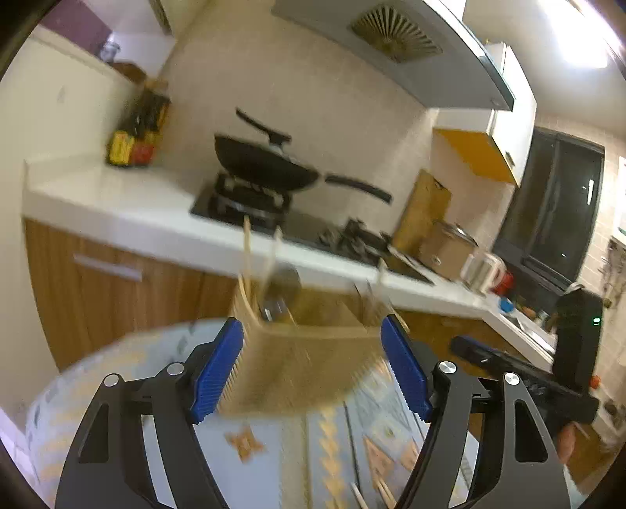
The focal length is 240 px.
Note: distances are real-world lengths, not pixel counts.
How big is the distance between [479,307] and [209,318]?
36.88 inches

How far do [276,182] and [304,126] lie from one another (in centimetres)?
45.4

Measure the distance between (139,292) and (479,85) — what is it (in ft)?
3.94

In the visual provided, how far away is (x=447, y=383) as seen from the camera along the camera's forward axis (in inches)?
2.59

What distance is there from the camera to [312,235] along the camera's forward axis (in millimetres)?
614

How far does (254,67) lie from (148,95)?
0.43 meters

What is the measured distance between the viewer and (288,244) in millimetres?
470

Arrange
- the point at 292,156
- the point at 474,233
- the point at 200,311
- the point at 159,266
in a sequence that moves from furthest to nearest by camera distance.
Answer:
the point at 474,233 → the point at 292,156 → the point at 200,311 → the point at 159,266

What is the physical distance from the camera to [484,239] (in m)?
1.28

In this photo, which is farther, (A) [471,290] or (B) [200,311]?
(A) [471,290]

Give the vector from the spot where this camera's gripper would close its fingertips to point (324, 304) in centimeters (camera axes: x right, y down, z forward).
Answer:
(1.4, 1.5, 13.7)

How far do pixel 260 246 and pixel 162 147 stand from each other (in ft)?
2.22

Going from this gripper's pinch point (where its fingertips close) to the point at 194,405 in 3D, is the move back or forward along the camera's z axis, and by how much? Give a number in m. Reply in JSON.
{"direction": "back", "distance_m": 0.070}

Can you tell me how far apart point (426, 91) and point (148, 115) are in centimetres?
114.3

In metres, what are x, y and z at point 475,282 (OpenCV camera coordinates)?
(0.835, 0.117, 1.030)

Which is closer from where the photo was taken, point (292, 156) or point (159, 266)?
point (159, 266)

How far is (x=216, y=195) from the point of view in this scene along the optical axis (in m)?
0.58

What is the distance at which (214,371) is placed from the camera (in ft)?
0.26

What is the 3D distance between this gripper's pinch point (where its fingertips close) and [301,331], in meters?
0.05

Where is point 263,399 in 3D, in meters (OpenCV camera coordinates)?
(-0.050, 0.142, 0.209)

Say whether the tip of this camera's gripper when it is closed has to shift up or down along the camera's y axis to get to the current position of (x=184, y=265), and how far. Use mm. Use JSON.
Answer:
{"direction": "up", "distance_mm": 26}

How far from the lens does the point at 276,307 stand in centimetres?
21.7

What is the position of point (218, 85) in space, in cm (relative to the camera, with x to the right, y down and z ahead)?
(-34.9, -64.4, 66.6)

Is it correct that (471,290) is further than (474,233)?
No

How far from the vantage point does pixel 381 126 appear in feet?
3.14

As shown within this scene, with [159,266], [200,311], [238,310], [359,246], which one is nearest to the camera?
[238,310]

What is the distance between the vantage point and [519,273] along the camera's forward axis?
114.9 cm
